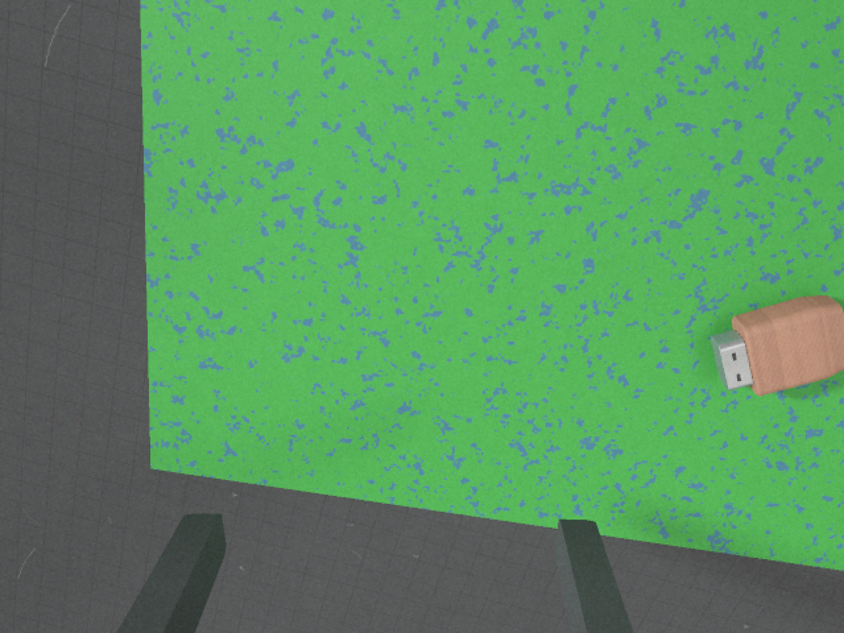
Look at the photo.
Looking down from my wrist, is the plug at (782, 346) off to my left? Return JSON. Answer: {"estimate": false}
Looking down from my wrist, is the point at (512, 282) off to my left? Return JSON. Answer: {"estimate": false}
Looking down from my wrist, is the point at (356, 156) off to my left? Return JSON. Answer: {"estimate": true}
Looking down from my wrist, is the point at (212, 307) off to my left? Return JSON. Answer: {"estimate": true}
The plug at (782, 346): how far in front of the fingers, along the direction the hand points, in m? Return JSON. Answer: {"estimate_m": 0.053}
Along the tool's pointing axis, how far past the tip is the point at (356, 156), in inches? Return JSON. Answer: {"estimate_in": 2.6}
